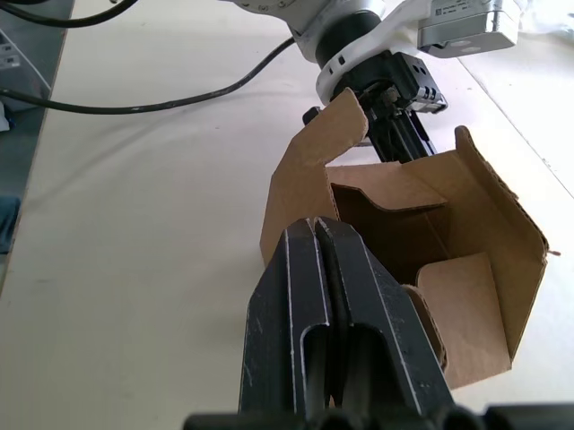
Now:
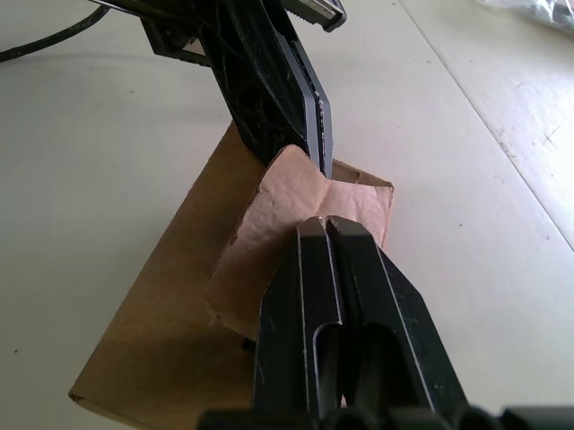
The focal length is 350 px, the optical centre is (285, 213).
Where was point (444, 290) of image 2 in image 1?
hidden
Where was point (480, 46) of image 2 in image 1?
[519, 71]
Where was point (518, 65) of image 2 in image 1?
[559, 86]
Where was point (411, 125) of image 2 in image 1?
hidden
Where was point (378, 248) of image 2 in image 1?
on the gripper
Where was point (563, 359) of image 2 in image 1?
out of view
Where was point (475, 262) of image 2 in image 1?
hidden
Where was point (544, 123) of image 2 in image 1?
out of view
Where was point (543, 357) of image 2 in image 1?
out of view
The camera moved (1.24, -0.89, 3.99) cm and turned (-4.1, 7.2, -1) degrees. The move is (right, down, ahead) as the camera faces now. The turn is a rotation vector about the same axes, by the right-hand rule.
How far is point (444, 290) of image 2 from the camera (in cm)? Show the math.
Same point in image 1: hidden, so can't triangulate
Depth by eye: about 17.9 cm
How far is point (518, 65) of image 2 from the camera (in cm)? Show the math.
Same point in image 1: (559, 86)
Lens distortion: too large to triangulate
Depth by eye: about 29.7 cm
